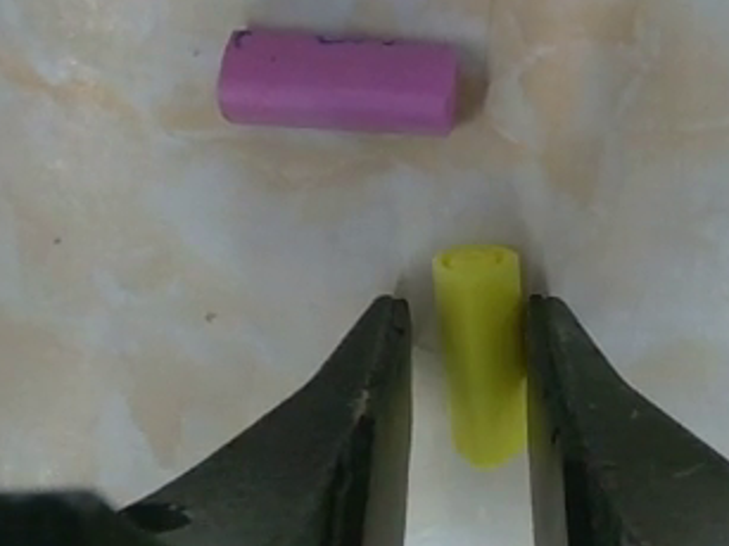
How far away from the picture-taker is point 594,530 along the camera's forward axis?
0.264ft

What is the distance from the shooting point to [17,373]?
6.58 inches

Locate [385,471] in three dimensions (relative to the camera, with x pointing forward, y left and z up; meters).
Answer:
(0.119, -0.003, -0.022)

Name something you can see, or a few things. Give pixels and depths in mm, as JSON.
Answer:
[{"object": "likely slippery yellow cap", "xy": [478, 283], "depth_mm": 142}]

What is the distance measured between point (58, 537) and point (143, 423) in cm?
13.2

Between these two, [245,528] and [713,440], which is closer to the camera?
[245,528]

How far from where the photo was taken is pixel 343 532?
87 mm

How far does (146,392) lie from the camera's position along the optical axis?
0.542ft

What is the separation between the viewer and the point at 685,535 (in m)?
0.067

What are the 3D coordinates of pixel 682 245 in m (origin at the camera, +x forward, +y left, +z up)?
(0.143, -0.045, 0.004)

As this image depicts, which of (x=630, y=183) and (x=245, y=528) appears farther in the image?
(x=630, y=183)

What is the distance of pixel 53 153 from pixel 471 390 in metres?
0.069

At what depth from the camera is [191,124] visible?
14.6 cm

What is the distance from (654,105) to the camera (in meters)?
0.135

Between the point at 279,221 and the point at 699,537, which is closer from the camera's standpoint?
the point at 699,537

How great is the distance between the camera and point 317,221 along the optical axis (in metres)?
0.150

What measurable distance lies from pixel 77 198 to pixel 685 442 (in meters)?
0.098

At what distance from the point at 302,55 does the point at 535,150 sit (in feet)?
0.113
